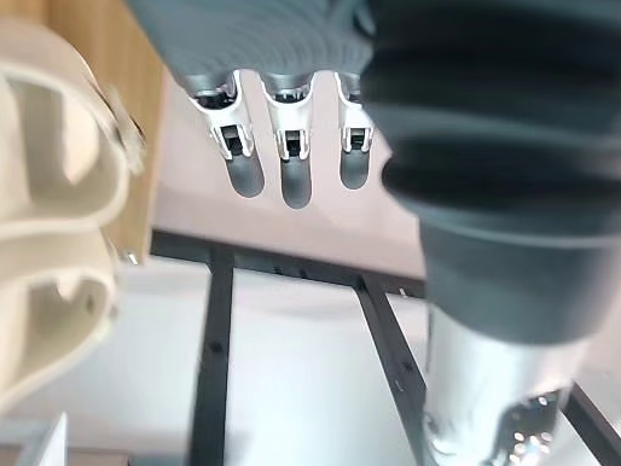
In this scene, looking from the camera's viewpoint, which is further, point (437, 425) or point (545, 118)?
point (437, 425)

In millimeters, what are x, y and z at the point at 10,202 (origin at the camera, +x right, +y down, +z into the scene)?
(-115, -12, 141)

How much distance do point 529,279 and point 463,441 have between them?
0.151 feet

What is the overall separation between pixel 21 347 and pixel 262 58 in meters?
0.218

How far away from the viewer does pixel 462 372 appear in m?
0.073

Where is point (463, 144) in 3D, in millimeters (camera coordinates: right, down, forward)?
(25, -15, 61)

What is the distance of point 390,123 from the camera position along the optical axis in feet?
0.208

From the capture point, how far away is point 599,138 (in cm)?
4.9

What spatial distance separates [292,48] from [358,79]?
1.4 cm

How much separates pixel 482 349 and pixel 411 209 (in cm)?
2.9

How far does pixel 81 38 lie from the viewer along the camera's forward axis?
0.216 metres

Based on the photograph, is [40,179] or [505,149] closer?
[505,149]

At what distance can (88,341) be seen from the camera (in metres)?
0.200

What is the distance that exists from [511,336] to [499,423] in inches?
0.94

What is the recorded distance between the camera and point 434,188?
63 mm

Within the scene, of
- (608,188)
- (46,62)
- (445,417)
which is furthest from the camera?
(46,62)

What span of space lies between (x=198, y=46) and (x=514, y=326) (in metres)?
0.070

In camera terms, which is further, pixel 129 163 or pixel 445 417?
pixel 129 163

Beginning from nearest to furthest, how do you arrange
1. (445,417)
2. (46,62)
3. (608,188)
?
(608,188) < (445,417) < (46,62)

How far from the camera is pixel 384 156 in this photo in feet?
1.196

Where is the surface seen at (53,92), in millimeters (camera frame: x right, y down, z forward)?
(-94, -51, 136)

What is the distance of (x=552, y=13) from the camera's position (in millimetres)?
45

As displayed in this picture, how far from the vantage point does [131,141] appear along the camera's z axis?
0.586ft
